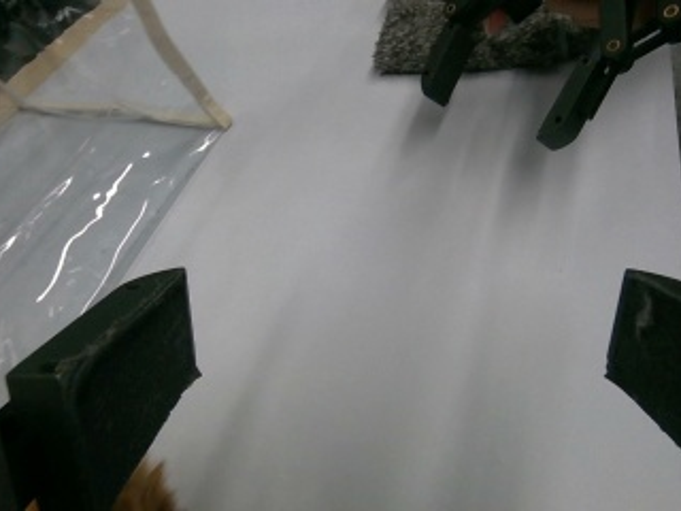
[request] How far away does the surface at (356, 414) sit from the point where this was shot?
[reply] ~211 millimetres
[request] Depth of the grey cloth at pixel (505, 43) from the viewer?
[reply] ~321 millimetres
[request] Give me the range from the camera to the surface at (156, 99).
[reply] ~376 millimetres
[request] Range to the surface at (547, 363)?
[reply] ~208 millimetres
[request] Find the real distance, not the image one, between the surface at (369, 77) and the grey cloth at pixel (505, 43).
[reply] ~100 millimetres
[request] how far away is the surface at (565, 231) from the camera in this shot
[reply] ~246 millimetres
